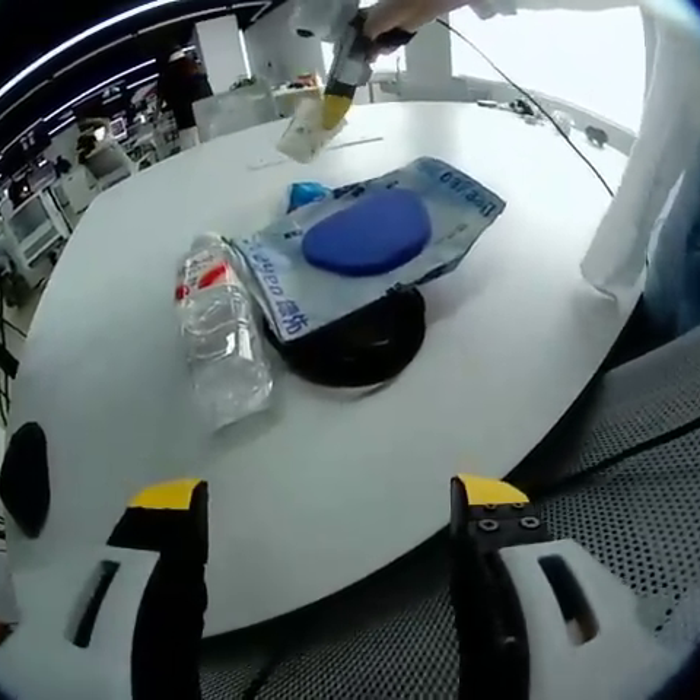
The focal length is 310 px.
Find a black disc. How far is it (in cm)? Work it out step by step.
Location: (356, 347)
Edges: (284, 361), (424, 327)
Size in the image = sqrt((424 - 284)^2 + (361 - 327)^2) = 144 px
Actual size: about 9.7 cm
Depth = focal length * actual size / size in the image = 310 * 9.7 / 144 = 20.9 cm
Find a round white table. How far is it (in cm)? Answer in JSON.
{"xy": [145, 423], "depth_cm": 18.7}
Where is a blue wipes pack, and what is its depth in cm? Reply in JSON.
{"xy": [366, 248], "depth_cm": 21.4}
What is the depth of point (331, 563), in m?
0.125
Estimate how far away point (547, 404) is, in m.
0.159
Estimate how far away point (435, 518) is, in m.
0.133
